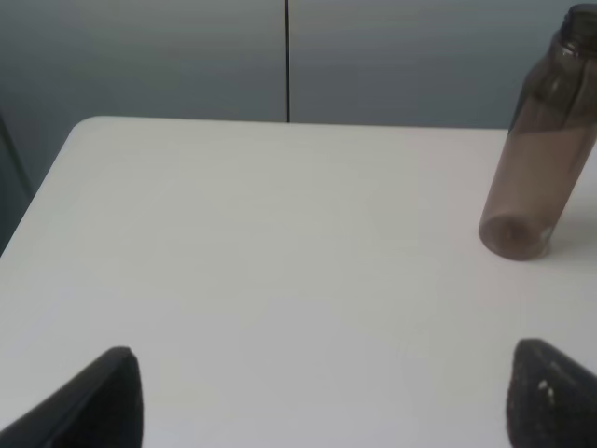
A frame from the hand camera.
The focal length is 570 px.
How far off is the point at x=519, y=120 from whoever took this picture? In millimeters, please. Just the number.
453

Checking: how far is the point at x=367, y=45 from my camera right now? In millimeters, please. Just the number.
743

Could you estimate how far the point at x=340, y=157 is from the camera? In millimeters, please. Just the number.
629

